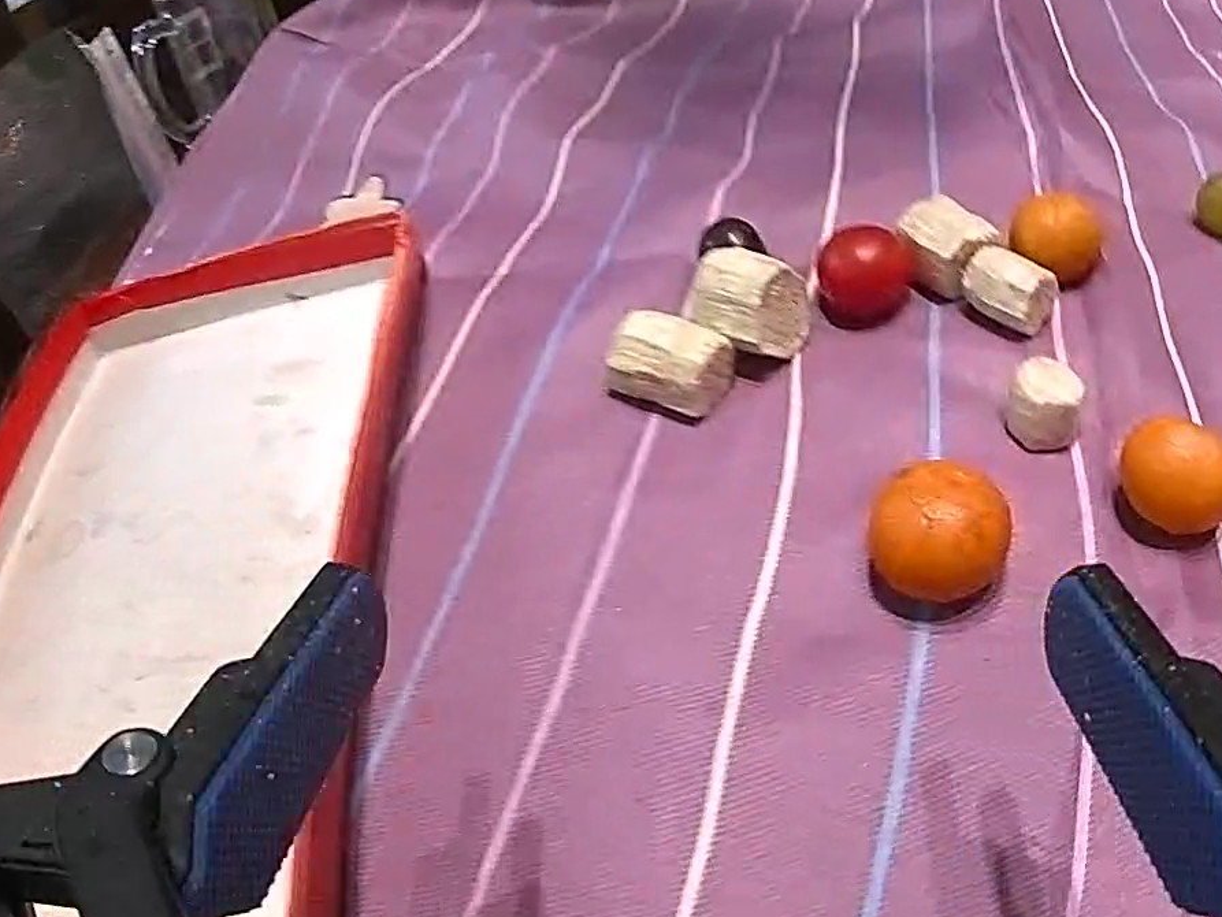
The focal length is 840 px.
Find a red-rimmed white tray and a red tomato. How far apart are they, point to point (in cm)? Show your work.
Red-rimmed white tray: pixel (192, 441), depth: about 28.7 cm
Red tomato: pixel (861, 274), depth: about 27.7 cm
Gap across the image: about 26.5 cm
Depth gap = 28.7 - 27.7 = 1.0 cm
Distance = sqrt(gap across the image^2 + depth gap^2) = sqrt(26.5^2 + 1.0^2) = 26.5 cm
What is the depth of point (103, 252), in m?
0.535
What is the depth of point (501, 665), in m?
0.205
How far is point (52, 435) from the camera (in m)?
0.302
